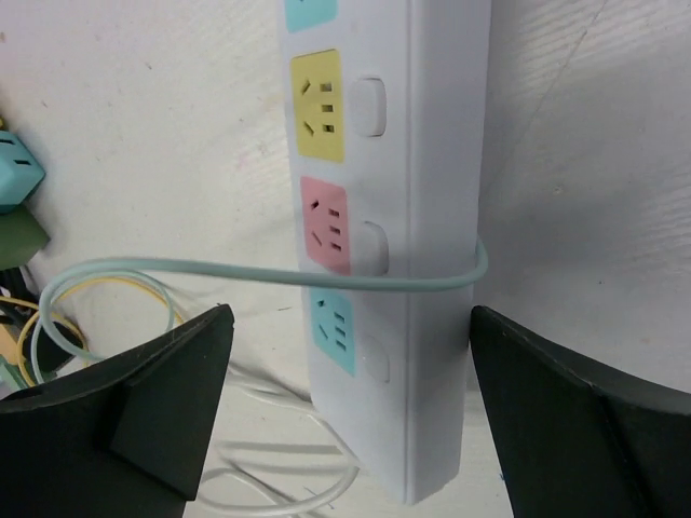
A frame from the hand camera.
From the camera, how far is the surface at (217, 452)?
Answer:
Around 32.9 centimeters.
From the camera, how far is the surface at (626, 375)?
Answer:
Around 8.8 centimeters.
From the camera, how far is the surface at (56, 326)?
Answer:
Around 35.1 centimeters.
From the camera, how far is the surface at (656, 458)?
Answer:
Around 5.8 centimeters.
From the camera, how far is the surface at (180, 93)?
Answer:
Around 21.7 centimeters.
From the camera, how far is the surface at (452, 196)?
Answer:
Around 11.9 centimeters.
